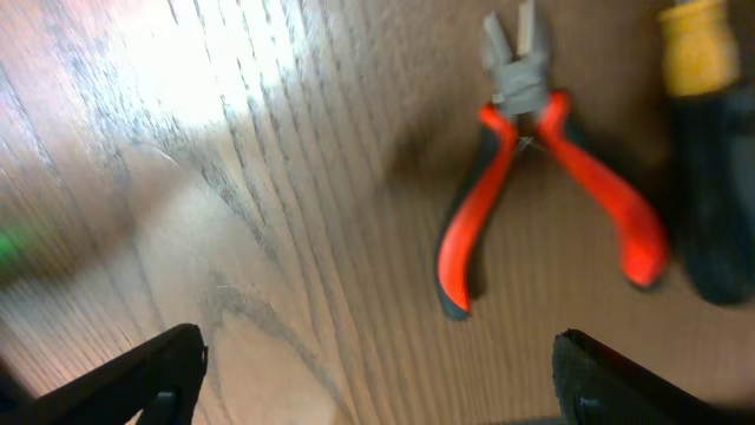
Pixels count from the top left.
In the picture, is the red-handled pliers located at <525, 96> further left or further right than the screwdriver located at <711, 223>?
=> left
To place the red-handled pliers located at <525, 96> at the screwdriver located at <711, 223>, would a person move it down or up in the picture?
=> down
